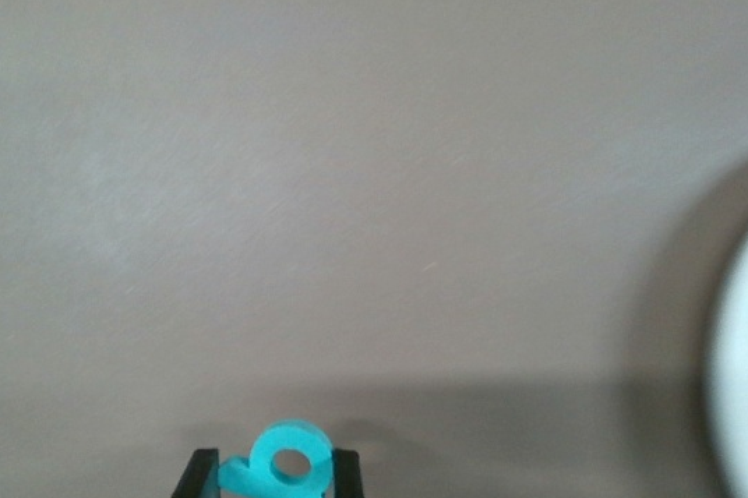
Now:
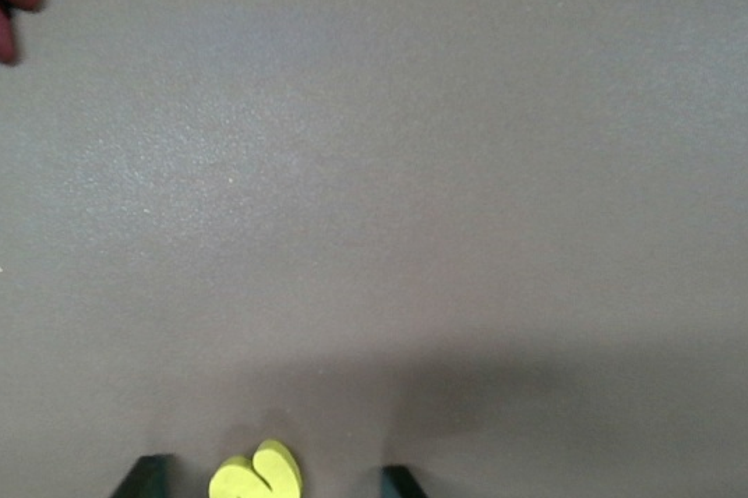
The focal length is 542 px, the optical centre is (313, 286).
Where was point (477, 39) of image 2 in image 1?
[156, 403]
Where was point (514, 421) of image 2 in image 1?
out of view
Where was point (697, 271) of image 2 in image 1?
out of view
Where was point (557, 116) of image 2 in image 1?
hidden
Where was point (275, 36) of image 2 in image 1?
[18, 373]
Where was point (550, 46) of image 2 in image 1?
[205, 417]
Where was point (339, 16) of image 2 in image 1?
[65, 367]
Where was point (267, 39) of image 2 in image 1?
[12, 374]
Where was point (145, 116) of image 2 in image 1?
out of view
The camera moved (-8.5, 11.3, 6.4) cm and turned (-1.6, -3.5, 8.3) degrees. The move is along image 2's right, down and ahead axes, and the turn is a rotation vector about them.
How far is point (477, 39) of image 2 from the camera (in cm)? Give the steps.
In image 1: (156, 403)
Lens distortion: small
With the camera's turn undone = (156, 403) rotated by (1.6, 3.5, -8.3) degrees = (209, 404)
Parallax in y = 404 - 39 = 365 px
Pixels from centre = 404 - 286 = 118 px
Depth = (focal length * move down - pixels from centre * move ahead) / parallax = (542 * 11.3 - 118 * 6.4) / 365 = (6124.6 - 755.2) / 365 = 5369.4 / 365 = 14.7 cm
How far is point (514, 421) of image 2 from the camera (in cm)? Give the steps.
In image 1: out of view, so can't triangulate
Depth by eye ~ 14.7 cm
